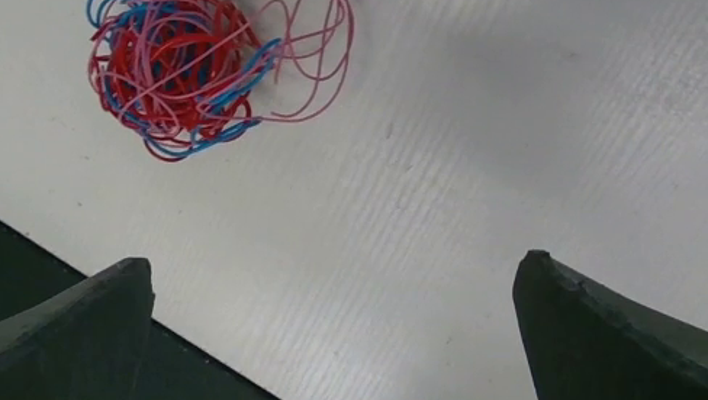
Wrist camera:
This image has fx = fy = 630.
**How far back from the lens is point x=131, y=181?
A. 572 millimeters
B. 333 millimeters**
B.

**Point x=489, y=202 is less than 650 millimeters from camera, true?
A. No
B. Yes**
B.

**Check whether the distance from the camera to point x=546, y=205 is below 100 millimeters.
A. No
B. Yes**
A.

**Point x=583, y=254 is how far from point x=235, y=222?
A. 322 millimeters
B. 171 millimeters**
B.

**does point x=235, y=222 sit further than 600 millimeters away from the lens
A. Yes
B. No**
B.

**Report the depth value at point x=41, y=80.
A. 463 millimeters
B. 656 millimeters
C. 326 millimeters**
C.

